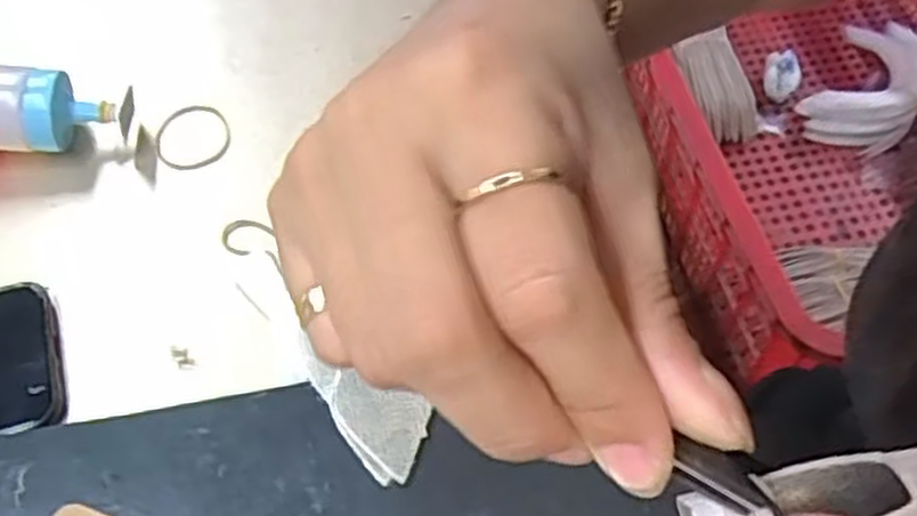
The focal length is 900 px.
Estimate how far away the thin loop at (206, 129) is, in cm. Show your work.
Edge pixels: (151, 138), (232, 138)
True span: about 4.6 cm
Apparent span = 232 - 151 = 81 px
Distance = focal length * true span / apparent span = 900 * 4.6 / 81 = 51.1 cm
